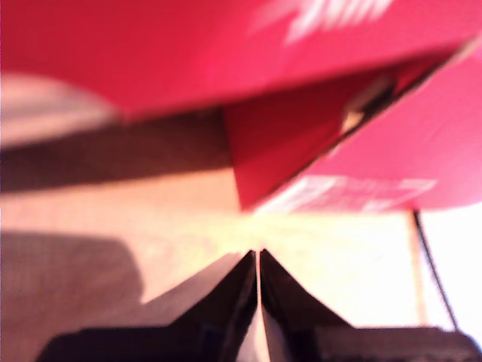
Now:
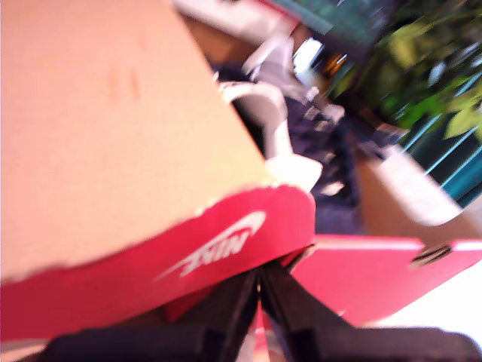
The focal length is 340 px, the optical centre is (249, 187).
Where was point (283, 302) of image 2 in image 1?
on the gripper
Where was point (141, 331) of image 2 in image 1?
on the gripper
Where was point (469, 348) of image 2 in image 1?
on the gripper
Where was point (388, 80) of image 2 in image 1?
out of view
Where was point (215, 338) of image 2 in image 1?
on the gripper
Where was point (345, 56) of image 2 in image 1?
out of view
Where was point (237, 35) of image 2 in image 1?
out of view
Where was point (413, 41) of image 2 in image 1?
out of view
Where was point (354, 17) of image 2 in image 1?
out of view
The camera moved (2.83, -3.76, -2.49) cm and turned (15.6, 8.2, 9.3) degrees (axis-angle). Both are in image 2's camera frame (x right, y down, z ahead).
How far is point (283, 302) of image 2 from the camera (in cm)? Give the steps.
Same point in image 1: it moves with the camera, so can't triangulate
Estimated depth ≈ 9.0 cm
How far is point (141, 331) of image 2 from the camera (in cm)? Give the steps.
Same point in image 1: it moves with the camera, so can't triangulate
Estimated depth ≈ 5.8 cm
